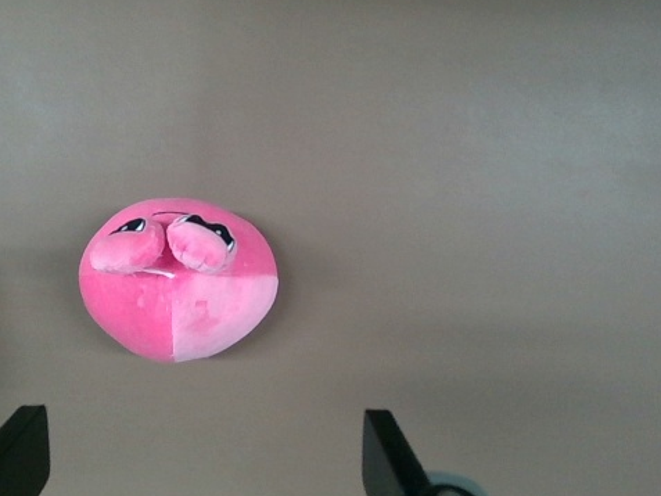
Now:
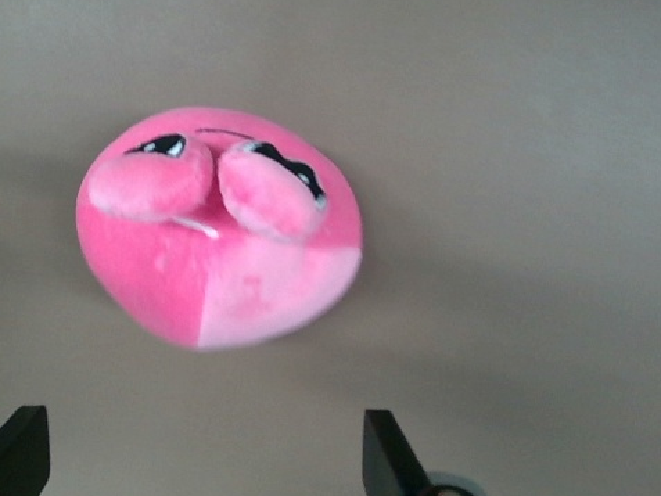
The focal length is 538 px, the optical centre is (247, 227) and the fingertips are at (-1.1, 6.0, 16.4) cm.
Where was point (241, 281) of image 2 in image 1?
[194, 305]
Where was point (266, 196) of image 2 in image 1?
[196, 245]
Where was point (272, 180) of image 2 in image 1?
[198, 236]
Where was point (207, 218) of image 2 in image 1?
[165, 266]
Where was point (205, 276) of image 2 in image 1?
[170, 304]
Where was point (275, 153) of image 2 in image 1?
[200, 220]
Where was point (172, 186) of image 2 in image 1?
[140, 248]
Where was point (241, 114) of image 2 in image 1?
[183, 199]
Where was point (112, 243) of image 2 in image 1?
[107, 295]
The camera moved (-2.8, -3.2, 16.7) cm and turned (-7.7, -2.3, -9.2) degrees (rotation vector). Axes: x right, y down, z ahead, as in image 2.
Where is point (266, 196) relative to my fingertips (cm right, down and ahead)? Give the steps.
Same point in image 1: (196, 245)
Lens distortion: small
Corrected for the turn = (196, 245) rotated by (7.7, 2.3, 9.2) degrees = (221, 166)
Shift in x = 221 - 266 = -45 px
Pixels from centre = 221 - 247 = -26 px
Depth = (focal length · move right - pixels from centre · move ahead) / shift = (538 · (-2.8) - (-26) · 16.7) / (-45) = (-1506.4 - (-434.2)) / (-45) = -1072.2 / (-45) = 23.8 cm
Right of the camera = (x - centre x) · depth / focal length = (266 - 247) · 23.8 / 538 = 0.8 cm
Down from the camera = (y - centre y) · depth / focal length = (196 - 227) · 23.8 / 538 = -1.4 cm
From the fingertips = (right, down, depth) - fingertips = (0.8, -1.4, 23.8) - (-1.1, 6.0, 16.4) = (1.9, -7.4, 7.4) cm
Would closing now pinch that exact spot? no
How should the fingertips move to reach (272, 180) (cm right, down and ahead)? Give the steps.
Same point in image 1: (198, 236)
Lens distortion: small
Corrected for the turn = (198, 236) rotated by (7.7, 2.3, 9.2) degrees = (224, 157)
Shift in x = 224 - 272 = -48 px
Pixels from centre = 224 - 247 = -23 px
Depth = (focal length · move right - pixels from centre · move ahead) / shift = (538 · (-2.8) - (-23) · 16.7) / (-48) = (-1506.4 - (-384.1)) / (-48) = -1122.3 / (-48) = 23.4 cm
Right of the camera = (x - centre x) · depth / focal length = (272 - 247) · 23.4 / 538 = 1.1 cm
Down from the camera = (y - centre y) · depth / focal length = (180 - 227) · 23.4 / 538 = -2.0 cm
From the fingertips = (right, down, depth) - fingertips = (1.1, -2.0, 23.4) - (-1.1, 6.0, 16.4) = (2.2, -8.0, 7.0) cm
Would closing now pinch that exact spot? no
